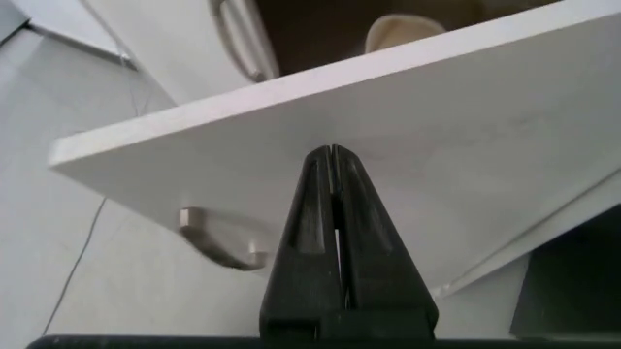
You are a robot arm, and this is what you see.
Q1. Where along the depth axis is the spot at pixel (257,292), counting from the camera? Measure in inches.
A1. 35.1

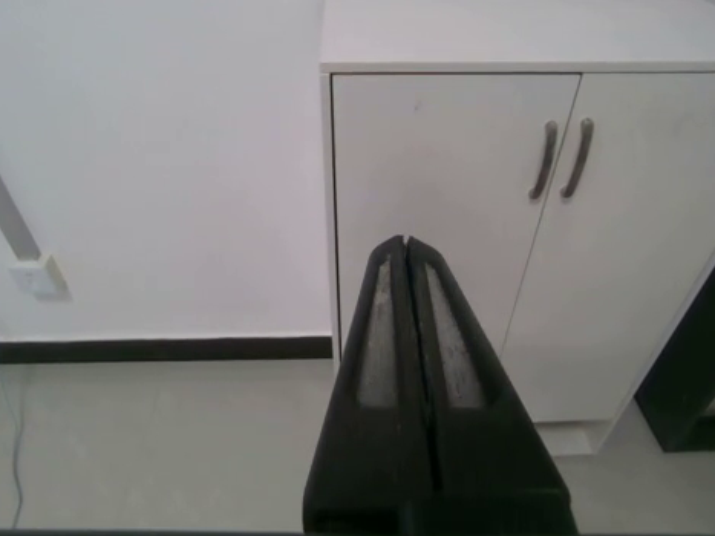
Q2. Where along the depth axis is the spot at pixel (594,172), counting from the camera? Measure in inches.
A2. 22.6

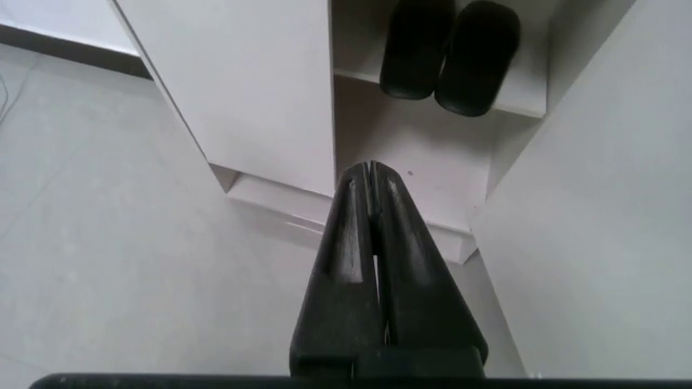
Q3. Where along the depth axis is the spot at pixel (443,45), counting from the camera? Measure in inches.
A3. 19.8

